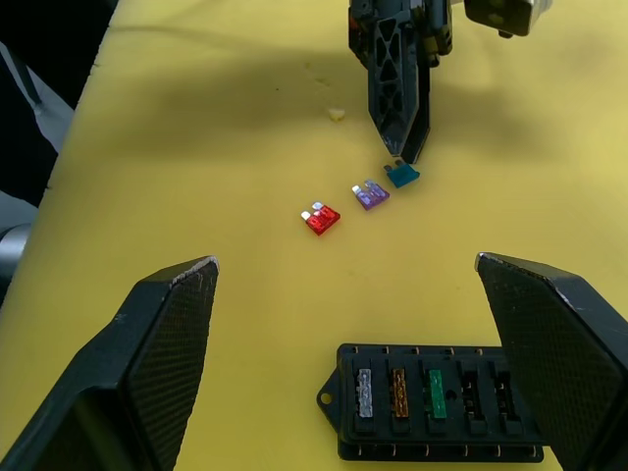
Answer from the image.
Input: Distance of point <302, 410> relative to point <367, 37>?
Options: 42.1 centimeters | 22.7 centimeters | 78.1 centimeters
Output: 22.7 centimeters
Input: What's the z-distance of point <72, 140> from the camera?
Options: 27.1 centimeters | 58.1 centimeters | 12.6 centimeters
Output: 27.1 centimeters
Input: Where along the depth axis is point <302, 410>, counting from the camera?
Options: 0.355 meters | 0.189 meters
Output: 0.189 meters
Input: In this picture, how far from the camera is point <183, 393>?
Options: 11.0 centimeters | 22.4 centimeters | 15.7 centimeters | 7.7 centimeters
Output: 7.7 centimeters
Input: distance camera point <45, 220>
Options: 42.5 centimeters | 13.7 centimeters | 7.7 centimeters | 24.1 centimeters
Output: 24.1 centimeters
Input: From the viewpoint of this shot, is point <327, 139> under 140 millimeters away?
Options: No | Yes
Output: No
